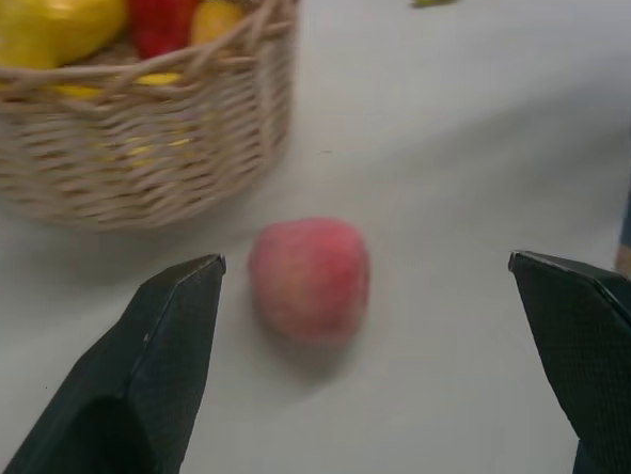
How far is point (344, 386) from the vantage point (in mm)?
191

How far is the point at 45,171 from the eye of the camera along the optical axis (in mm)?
171

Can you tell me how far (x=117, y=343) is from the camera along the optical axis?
0.206 ft

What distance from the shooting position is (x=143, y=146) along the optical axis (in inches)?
6.86

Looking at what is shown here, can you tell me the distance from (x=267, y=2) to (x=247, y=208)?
4.17 inches

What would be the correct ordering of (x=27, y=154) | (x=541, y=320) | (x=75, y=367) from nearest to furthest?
(x=75, y=367)
(x=541, y=320)
(x=27, y=154)

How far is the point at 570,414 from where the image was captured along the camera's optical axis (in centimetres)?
7.7

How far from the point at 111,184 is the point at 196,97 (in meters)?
0.057

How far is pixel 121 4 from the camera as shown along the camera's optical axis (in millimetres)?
251

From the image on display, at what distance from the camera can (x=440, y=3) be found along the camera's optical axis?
396 millimetres

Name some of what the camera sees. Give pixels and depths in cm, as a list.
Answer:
- peach [309, 282]: 18.9 cm

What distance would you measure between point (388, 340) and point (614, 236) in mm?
169

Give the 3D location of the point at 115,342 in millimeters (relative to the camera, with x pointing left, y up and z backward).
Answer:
(30, -16, -63)

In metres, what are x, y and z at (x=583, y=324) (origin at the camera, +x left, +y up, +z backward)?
(-0.048, -0.016, -0.074)

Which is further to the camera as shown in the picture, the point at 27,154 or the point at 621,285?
the point at 27,154

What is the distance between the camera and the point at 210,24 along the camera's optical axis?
248 mm

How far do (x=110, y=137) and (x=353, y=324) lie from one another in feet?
0.431
